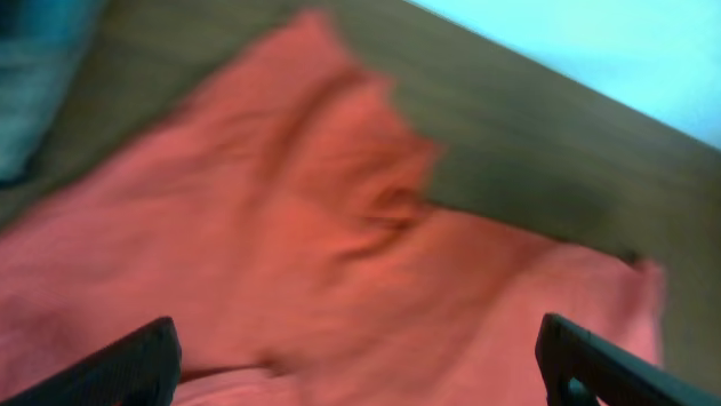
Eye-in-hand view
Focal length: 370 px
[request] what is distance of pixel (x=663, y=319) to the camera
1. 46.8 centimetres
2. 132.6 centimetres
3. 78.8 centimetres
4. 27.8 centimetres
[reply] 1
[request] Looking at this photo, what's the depth of pixel (x=395, y=50)?
1. 222.8 centimetres
2. 120.5 centimetres
3. 35.3 centimetres
4. 65.2 centimetres
[reply] 3
[request] How far into the scene is pixel (x=523, y=137), counting from the camera?
1. 40.9 centimetres
2. 23.2 centimetres
[reply] 1
[request] How far is pixel (x=495, y=387) from where the picture was taken?
1. 59.6 centimetres
2. 34.3 centimetres
[reply] 2
[request] Tell me the distance from the camera to pixel (x=261, y=351).
1. 13.7 centimetres
2. 7.1 centimetres
3. 3.7 centimetres
4. 26.3 centimetres
[reply] 4
